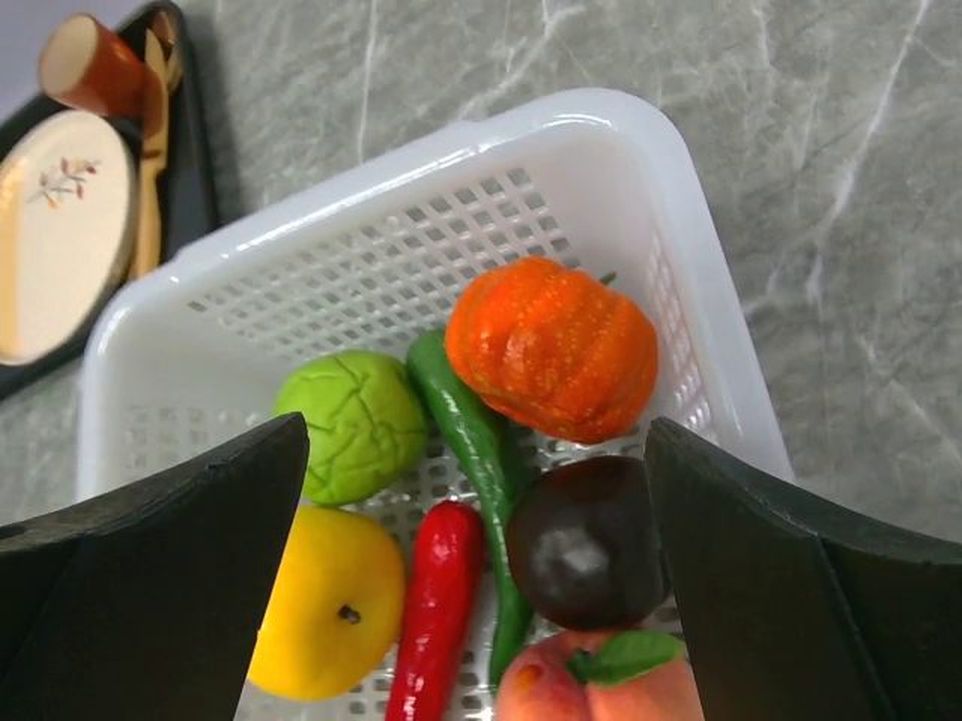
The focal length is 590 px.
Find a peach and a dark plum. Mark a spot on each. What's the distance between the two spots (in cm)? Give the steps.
Peach: pixel (594, 691), depth ≈ 18.3 cm
Dark plum: pixel (586, 543), depth ≈ 19.5 cm
Gap across the image ≈ 4.3 cm
Depth gap = 19.5 - 18.3 = 1.2 cm
Total distance = sqrt(gap across the image^2 + depth gap^2) = sqrt(4.3^2 + 1.2^2) = 4.5 cm
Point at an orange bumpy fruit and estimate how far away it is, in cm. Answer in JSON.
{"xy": [555, 346], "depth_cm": 19.5}
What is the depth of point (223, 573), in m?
0.105
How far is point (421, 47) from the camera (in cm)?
35.4
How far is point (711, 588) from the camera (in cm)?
10.4
